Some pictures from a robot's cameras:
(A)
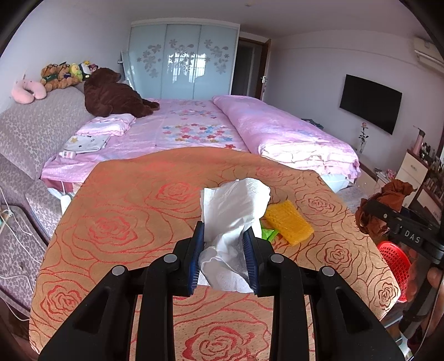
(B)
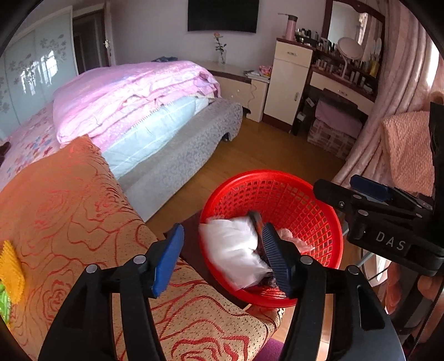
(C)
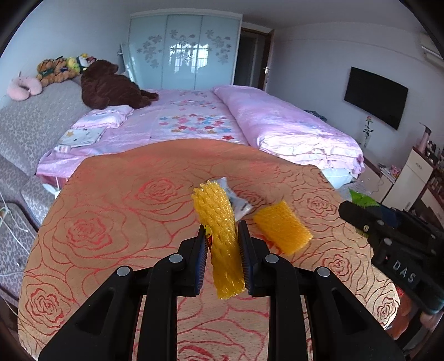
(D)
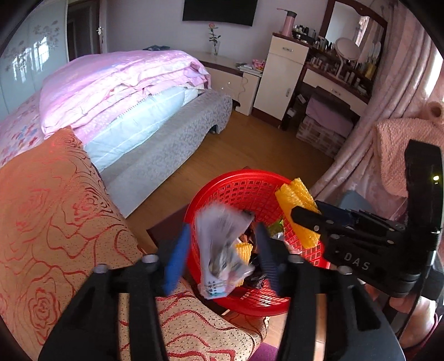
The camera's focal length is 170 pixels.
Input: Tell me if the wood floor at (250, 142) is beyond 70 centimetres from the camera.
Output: yes
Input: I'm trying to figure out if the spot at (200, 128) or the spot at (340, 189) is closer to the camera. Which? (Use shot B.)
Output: Going with the spot at (340, 189).
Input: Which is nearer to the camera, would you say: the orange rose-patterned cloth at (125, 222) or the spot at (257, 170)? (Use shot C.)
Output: Should be the orange rose-patterned cloth at (125, 222).
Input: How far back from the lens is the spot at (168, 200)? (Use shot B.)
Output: About 87.5 centimetres from the camera.
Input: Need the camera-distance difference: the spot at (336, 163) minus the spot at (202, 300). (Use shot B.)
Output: I'd say 105.3 centimetres.
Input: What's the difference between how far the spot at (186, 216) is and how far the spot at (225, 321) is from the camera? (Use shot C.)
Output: Close to 10.5 centimetres.
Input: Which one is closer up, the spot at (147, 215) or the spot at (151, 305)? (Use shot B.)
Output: I'd say the spot at (151, 305).
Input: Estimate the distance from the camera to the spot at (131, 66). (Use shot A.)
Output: Depth: 248.8 centimetres.
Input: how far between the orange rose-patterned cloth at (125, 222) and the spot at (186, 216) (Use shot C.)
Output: Best guess: 9.1 centimetres.
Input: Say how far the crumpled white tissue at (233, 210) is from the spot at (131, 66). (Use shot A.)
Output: It's about 384.5 centimetres.
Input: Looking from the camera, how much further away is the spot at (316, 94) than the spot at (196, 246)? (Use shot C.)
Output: Close to 213.3 centimetres.
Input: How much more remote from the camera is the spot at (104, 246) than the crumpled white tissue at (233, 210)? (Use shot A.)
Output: I'd say 6.4 centimetres.
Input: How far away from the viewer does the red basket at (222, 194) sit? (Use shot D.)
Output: The depth is 25.8 centimetres.
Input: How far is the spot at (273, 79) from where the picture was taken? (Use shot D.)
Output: Close to 110.0 centimetres.
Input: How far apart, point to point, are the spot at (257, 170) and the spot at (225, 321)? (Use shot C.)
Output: About 29.3 centimetres apart.
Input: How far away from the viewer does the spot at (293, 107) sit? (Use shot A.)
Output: It's 288.1 centimetres away.
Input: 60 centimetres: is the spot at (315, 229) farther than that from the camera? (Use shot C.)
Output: no
